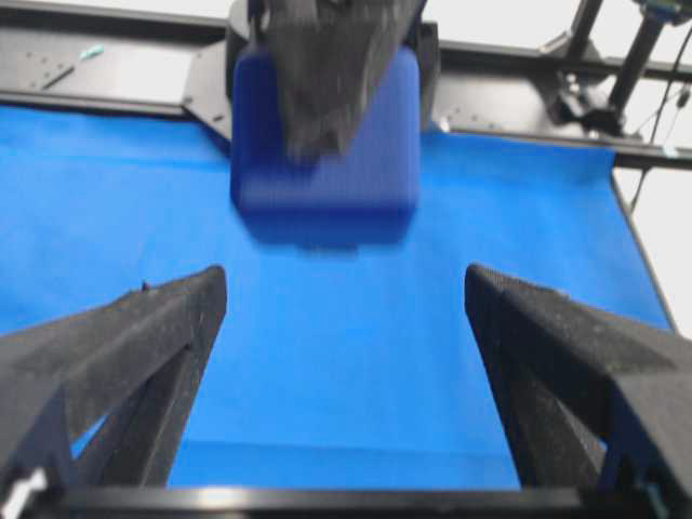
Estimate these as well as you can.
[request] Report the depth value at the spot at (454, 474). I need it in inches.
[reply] 17.1
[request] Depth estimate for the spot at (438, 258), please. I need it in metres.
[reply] 0.561
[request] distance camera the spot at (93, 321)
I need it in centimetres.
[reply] 11.7
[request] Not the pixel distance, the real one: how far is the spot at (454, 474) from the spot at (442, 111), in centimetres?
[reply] 39.2
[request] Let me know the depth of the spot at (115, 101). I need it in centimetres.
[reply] 63.4
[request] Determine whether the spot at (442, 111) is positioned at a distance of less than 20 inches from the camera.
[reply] no
